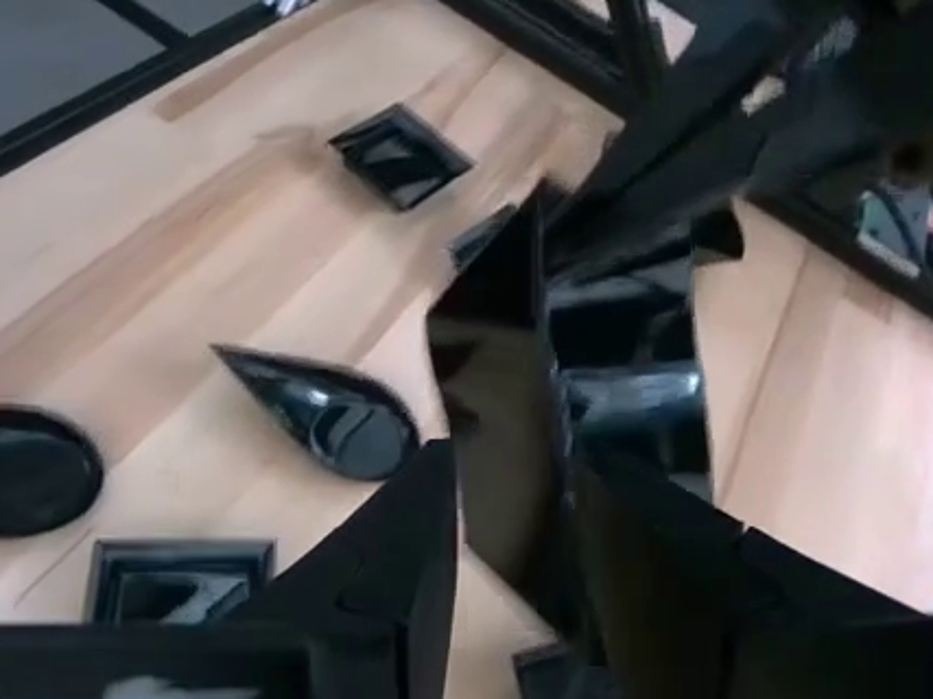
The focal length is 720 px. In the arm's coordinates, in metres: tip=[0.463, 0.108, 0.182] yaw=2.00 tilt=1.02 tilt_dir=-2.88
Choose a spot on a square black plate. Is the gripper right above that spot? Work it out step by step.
Square black plate: at (407, 162)
Spot straight below the gripper: (487, 536)
Gap right in the image ~ -0.001 m
Gap up in the image ~ 0.277 m
Image right, in the arm's axes = (cos(yaw), sin(yaw)) = (cos(2.00), sin(2.00)) = (-0.416, 0.909)
Image up, in the arm's axes = (-sin(yaw), cos(yaw)) = (-0.909, -0.416)
Move = gap right * image right + gap up * image up = -0.001 * (-0.416, 0.909) + 0.277 * (-0.909, -0.416) = (-0.251, -0.116) m
Target = tip + move = (0.463, 0.108) + (-0.251, -0.116) = (0.212, -0.008) m
Length of the move = sqrt((-0.251)**2 + (-0.116)**2) = 0.277 m
Lined up (within 0.02 m)? 0.277 >= 0.02, so no
